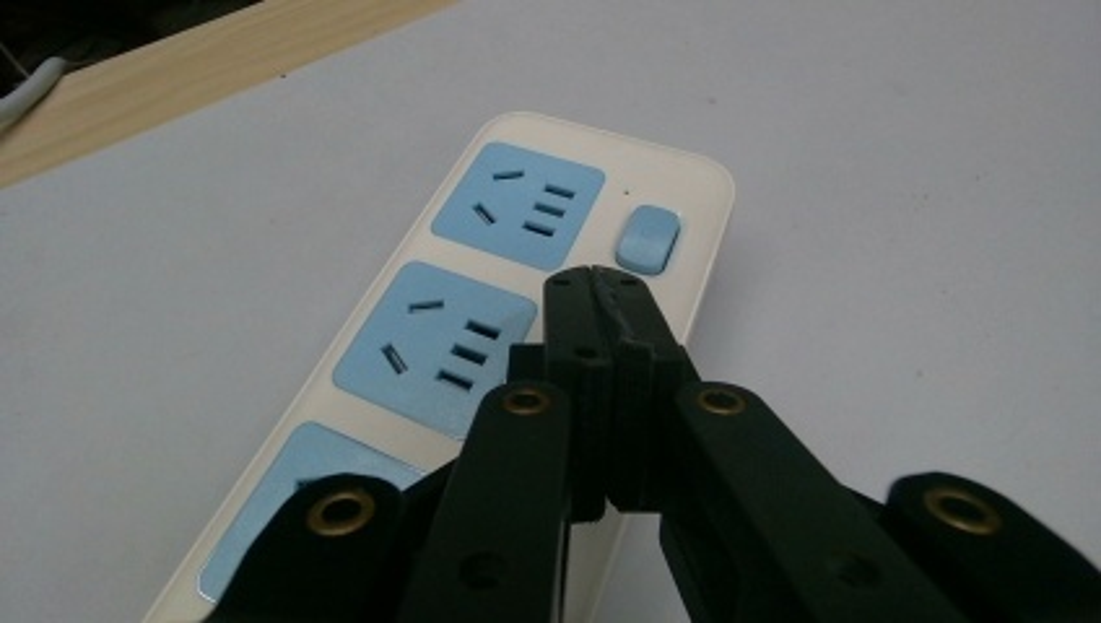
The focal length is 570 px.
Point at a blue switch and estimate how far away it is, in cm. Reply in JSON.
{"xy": [645, 250], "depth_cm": 12.7}
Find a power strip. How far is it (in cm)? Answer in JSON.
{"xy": [564, 195], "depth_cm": 13.9}
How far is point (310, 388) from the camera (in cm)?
11.6
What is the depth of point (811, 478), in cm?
6.1
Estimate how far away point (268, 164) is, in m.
0.193
